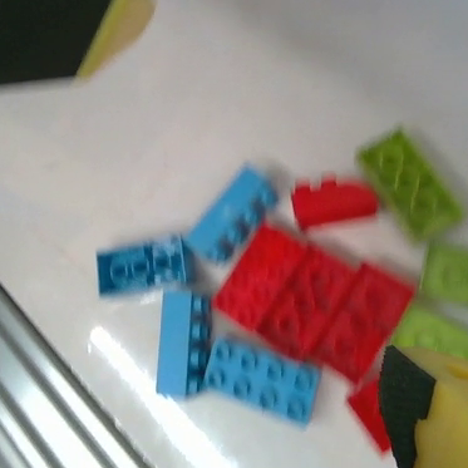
In this picture, the lime green brick at pixel (422, 328) is positioned, with respect to the curved red plastic brick at pixel (333, 202), to the right.
Sliding the curved red plastic brick at pixel (333, 202) over to the lime green brick at pixel (422, 328) would move it in the image in this vertical direction: down.
The answer for where the lime green lego at pixel (397, 171) is vertically in the image relative to the lime green brick at pixel (422, 328) is up.
Looking at the gripper, you'd find the lime green lego at pixel (397, 171) off to the right in this shot.
